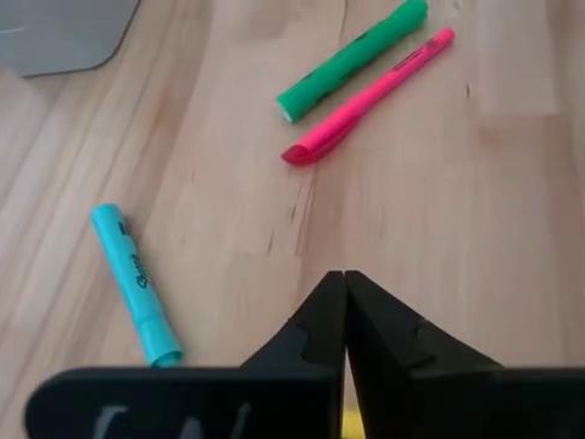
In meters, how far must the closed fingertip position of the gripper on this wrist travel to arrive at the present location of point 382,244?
0.106

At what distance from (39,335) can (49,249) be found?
0.062 m

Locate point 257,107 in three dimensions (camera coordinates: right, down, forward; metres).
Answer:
(-0.024, -0.079, 0.282)

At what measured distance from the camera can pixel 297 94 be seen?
0.253m

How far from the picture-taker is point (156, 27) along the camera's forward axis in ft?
1.198

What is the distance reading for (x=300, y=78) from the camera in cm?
28.1

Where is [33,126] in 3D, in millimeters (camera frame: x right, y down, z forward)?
(-227, -82, 355)

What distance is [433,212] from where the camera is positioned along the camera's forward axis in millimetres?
208

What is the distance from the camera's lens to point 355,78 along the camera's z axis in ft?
0.867

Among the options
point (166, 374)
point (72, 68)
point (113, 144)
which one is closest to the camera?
point (166, 374)

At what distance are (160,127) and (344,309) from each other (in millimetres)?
264

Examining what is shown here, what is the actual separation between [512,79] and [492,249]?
0.110 meters

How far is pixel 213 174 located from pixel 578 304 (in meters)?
0.216

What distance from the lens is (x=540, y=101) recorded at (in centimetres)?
21.7

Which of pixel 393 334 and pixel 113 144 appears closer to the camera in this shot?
pixel 393 334

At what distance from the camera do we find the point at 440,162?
0.721 feet

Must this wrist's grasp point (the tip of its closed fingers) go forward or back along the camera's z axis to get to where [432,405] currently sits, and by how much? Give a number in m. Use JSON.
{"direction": "back", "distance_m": 0.061}

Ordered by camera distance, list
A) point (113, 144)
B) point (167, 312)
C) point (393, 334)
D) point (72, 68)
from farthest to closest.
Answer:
point (72, 68) > point (113, 144) > point (167, 312) > point (393, 334)

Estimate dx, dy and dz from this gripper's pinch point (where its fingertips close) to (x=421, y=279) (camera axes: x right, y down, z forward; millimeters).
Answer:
(49, 10, 86)

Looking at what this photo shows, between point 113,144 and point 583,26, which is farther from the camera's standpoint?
point 113,144

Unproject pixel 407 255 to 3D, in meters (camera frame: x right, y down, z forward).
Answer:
(0.060, 0.019, 0.203)

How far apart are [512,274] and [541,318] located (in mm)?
23

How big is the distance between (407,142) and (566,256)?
10.3 cm

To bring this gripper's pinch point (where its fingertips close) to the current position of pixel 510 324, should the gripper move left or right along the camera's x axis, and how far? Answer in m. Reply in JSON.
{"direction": "right", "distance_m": 0.084}

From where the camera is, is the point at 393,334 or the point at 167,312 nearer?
the point at 393,334

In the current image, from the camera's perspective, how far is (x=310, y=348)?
64mm

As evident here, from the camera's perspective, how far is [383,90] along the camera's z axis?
0.245 meters
